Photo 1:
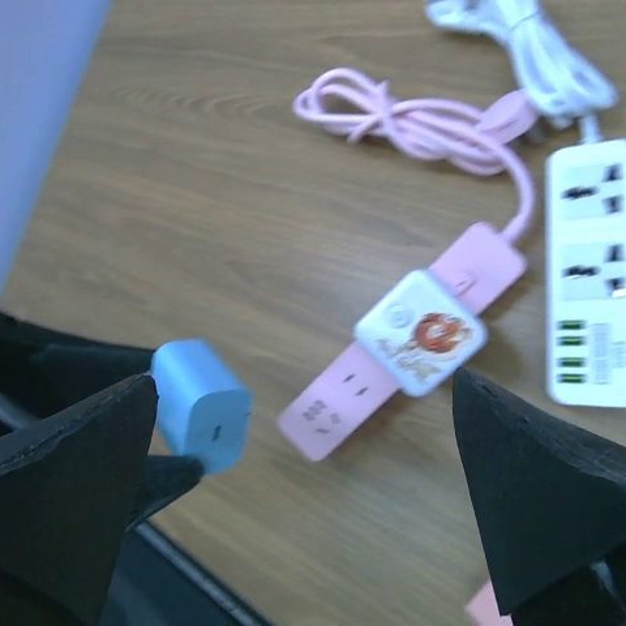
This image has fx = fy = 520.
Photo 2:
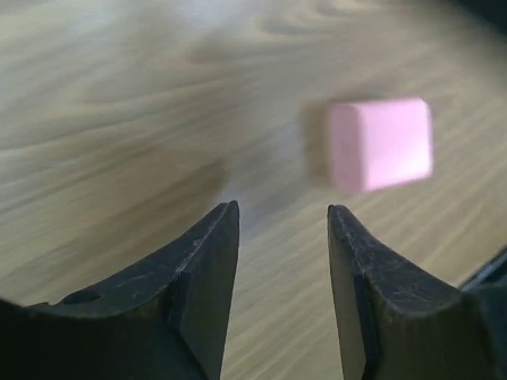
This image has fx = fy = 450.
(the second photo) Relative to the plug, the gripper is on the left.
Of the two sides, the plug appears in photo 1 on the left.
